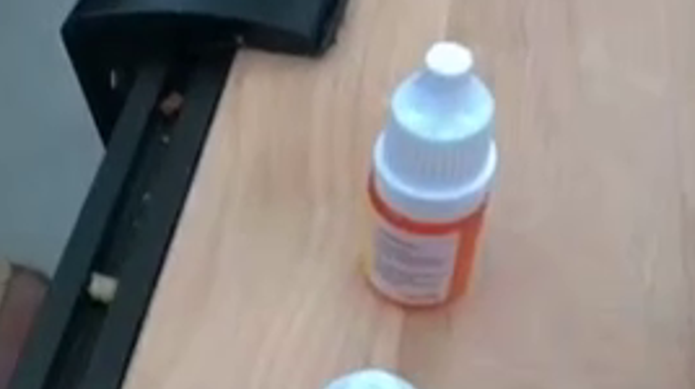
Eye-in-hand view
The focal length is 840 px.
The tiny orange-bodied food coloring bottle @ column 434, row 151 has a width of 0.016 m.
